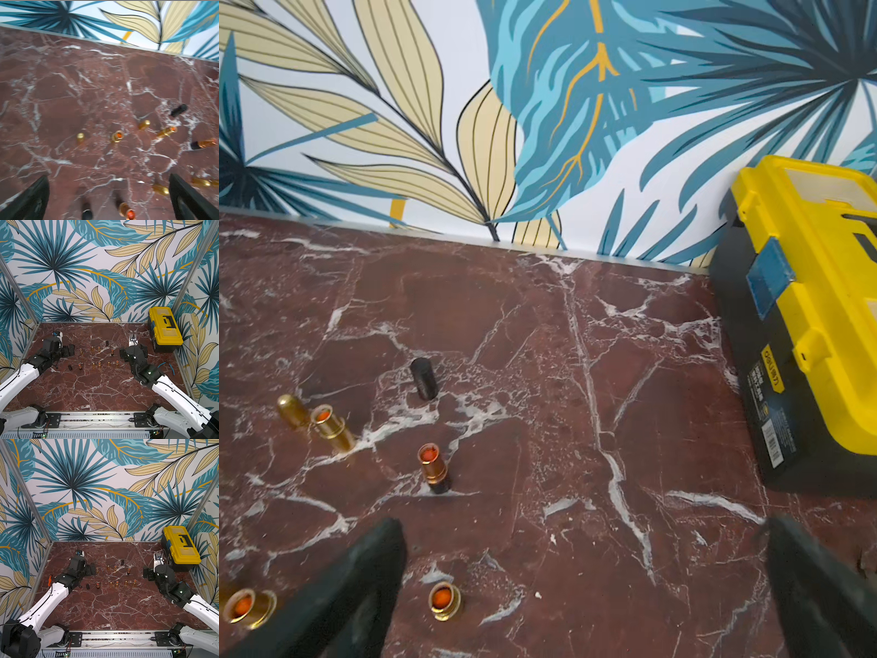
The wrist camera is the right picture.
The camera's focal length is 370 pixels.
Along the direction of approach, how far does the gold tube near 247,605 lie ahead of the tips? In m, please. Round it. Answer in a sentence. The gold tube near 247,605 lies ahead of the gripper tips, along the gripper axis, by 0.07 m.
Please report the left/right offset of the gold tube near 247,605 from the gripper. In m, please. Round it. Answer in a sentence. Measured sideways from the fingers, the position of the gold tube near 247,605 is 0.22 m to the left.
